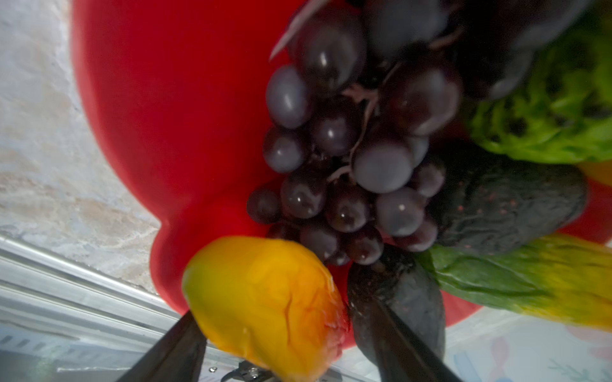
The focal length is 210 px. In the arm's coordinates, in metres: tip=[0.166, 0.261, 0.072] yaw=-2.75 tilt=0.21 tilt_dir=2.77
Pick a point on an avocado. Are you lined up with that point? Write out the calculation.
Avocado: pixel (507, 204)
Where the gripper would land: (273, 215)
Offset right in the image ≈ 0.093 m
Offset up in the image ≈ 0.040 m
Image right, in the arm's axes = (cos(yaw), sin(yaw)) = (cos(-2.75), sin(-2.75)) = (-0.924, -0.382)
Image up, in the arm's axes = (-sin(yaw), cos(yaw)) = (0.382, -0.924)
Move = offset right · image right + offset up · image up = 0.093 · (-0.924, -0.382) + 0.040 · (0.382, -0.924) = (-0.071, -0.072) m
New position = tip + move = (0.166, 0.261) + (-0.071, -0.072) = (0.095, 0.189) m
Distance to move = √((-0.071)² + (-0.072)²) = 0.101 m
Lined up (within 0.02 m)? 0.101 ≥ 0.02, so no
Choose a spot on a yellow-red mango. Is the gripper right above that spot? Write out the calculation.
Yellow-red mango: pixel (258, 290)
Where the gripper would land: (273, 215)
Offset right in the image ≈ -0.011 m
Offset up in the image ≈ 0.039 m (as if seen from straight overhead; perspective puts the point's pixel below the landing spot)
Image right, in the arm's axes = (cos(yaw), sin(yaw)) = (cos(-2.75), sin(-2.75)) = (-0.924, -0.382)
Image up, in the arm's axes = (-sin(yaw), cos(yaw)) = (0.382, -0.924)
Move = offset right · image right + offset up · image up = -0.011 · (-0.924, -0.382) + 0.039 · (0.382, -0.924) = (0.025, -0.032) m
New position = tip + move = (0.166, 0.261) + (0.025, -0.032) = (0.191, 0.229) m
Distance to move = √(0.025² + (-0.032)²) = 0.041 m
Lined up (within 0.02 m)? 0.041 ≥ 0.02, so no
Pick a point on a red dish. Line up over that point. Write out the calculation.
Red dish: pixel (166, 99)
Where the gripper would land: (273, 215)
Offset right in the image ≈ -0.032 m
Offset up in the image ≈ 0.080 m
Image right, in the arm's axes = (cos(yaw), sin(yaw)) = (cos(-2.75), sin(-2.75)) = (-0.924, -0.382)
Image up, in the arm's axes = (-sin(yaw), cos(yaw)) = (0.382, -0.924)
Move = offset right · image right + offset up · image up = -0.032 · (-0.924, -0.382) + 0.080 · (0.382, -0.924) = (0.060, -0.062) m
New position = tip + move = (0.166, 0.261) + (0.060, -0.062) = (0.226, 0.199) m
Distance to move = √(0.060² + (-0.062)²) = 0.086 m
Lined up before the move (within 0.02 m)? 0.086 ≥ 0.02, so no
